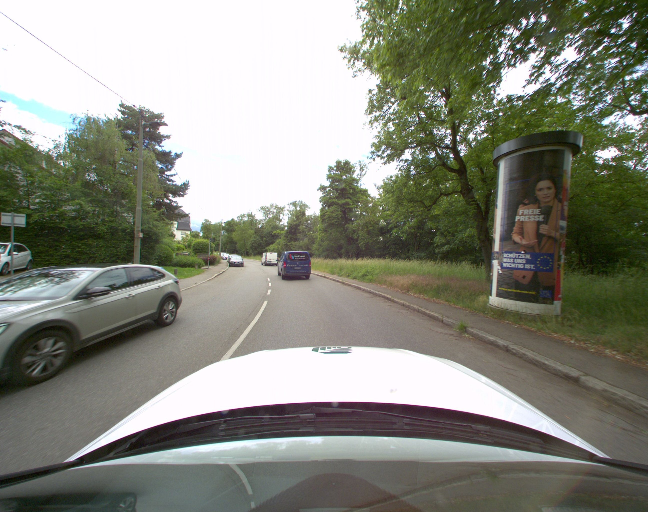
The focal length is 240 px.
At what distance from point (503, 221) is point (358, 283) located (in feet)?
24.8

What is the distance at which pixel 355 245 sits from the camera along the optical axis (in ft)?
102

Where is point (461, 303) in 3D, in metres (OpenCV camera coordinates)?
(3.88, 1.42, 7.08)

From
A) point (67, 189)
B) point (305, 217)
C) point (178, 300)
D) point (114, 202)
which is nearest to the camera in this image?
point (178, 300)

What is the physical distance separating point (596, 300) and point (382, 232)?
85.2 feet

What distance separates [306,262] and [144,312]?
1061 centimetres

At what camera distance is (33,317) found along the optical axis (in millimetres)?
3219

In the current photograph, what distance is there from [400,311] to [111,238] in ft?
66.1

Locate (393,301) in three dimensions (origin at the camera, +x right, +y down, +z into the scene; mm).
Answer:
(2134, 1532, 7980)

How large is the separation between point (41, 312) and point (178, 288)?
2.80 m

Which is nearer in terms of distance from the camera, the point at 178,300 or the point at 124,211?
the point at 178,300

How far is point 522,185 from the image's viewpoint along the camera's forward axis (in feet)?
18.2

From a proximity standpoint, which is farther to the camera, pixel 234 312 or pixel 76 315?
pixel 234 312

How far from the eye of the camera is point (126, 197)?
56.4 feet

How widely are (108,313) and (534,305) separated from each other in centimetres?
840

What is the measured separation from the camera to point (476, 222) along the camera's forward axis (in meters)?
10.7

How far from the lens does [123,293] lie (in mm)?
4480

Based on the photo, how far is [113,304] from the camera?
422 cm

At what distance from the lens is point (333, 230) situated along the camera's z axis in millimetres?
30668

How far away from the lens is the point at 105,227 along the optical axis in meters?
16.6

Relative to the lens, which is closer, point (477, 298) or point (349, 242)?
point (477, 298)

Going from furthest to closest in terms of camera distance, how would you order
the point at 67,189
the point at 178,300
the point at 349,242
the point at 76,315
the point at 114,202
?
the point at 349,242, the point at 114,202, the point at 67,189, the point at 178,300, the point at 76,315

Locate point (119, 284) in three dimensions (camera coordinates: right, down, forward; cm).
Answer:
(-393, 56, 455)
